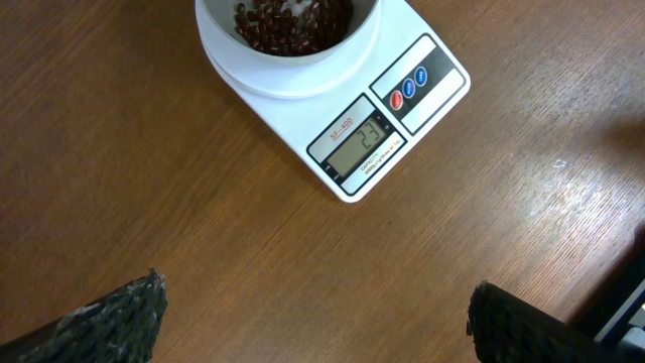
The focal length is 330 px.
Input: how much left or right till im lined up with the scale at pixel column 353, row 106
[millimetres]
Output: right: 26 millimetres
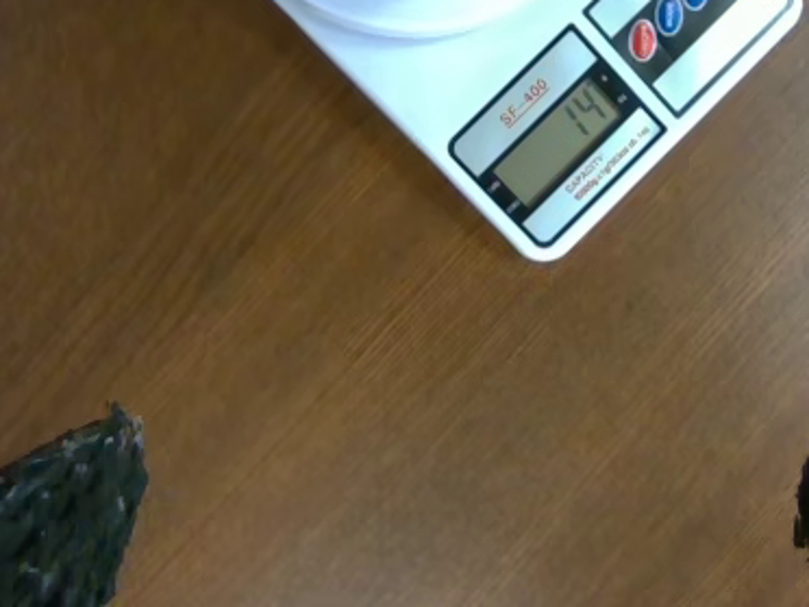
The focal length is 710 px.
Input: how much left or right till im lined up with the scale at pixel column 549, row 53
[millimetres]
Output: right: 25 millimetres
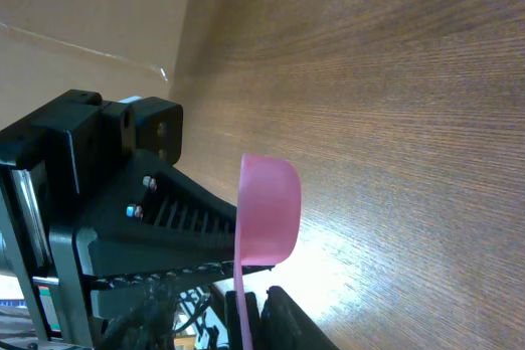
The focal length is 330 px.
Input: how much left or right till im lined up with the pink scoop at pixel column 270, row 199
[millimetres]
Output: right: 18 millimetres
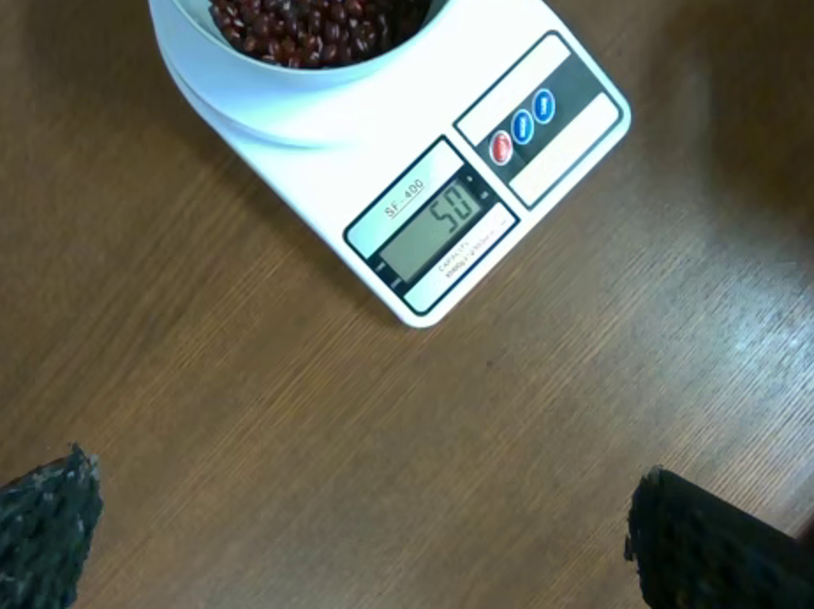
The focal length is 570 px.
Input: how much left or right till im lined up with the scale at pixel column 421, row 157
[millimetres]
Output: right: 22 millimetres
